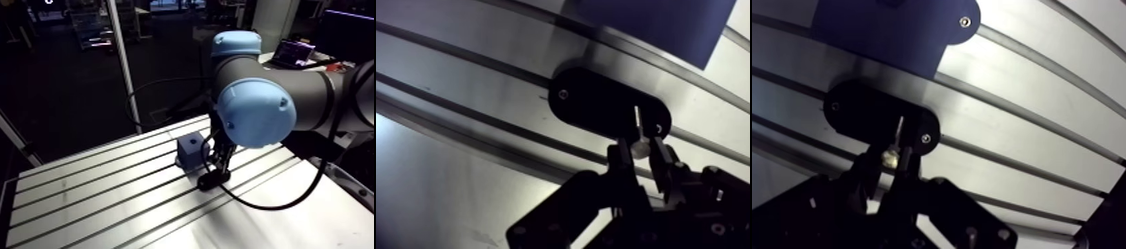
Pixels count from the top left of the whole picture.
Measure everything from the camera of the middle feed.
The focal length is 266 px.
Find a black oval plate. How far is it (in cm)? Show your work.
Pixel: (591, 103)
Endpoints: (548, 86), (670, 129)
Apparent size = √((670 - 548)² + (129 - 86)²) = 129 px
Real size ≈ 10.5 cm
Depth = focal length · real size / apparent size = 266 · 10.5 / 129 = 21.7 cm
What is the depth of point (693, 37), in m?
0.125
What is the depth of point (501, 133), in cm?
22.6
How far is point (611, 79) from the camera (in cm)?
20.3
